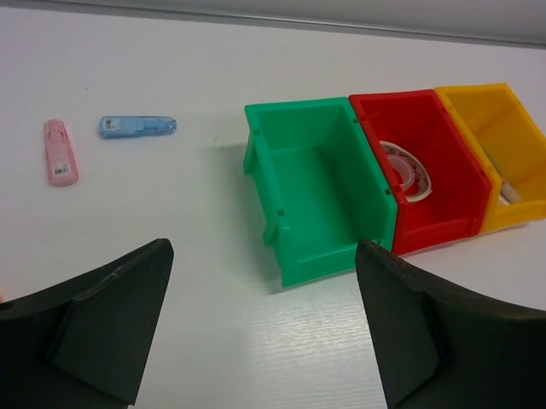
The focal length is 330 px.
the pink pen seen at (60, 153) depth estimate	34.9 centimetres
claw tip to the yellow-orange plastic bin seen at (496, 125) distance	44.0 centimetres
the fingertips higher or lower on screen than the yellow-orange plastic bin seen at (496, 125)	lower
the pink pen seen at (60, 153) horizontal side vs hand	left
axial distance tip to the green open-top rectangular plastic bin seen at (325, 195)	18.2 centimetres
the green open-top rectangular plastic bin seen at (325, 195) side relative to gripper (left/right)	right
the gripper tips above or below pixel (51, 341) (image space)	above
